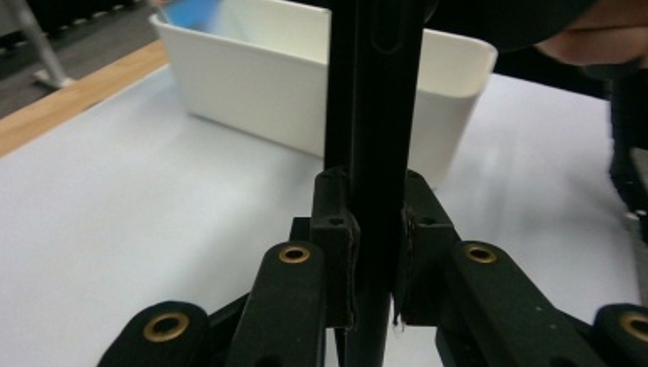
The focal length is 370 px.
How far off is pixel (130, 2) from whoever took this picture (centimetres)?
218
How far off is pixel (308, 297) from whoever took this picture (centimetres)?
6
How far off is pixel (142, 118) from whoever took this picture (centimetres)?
37
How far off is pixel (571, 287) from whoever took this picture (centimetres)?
24
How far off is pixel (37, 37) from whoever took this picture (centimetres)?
141
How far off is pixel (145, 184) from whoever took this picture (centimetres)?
30
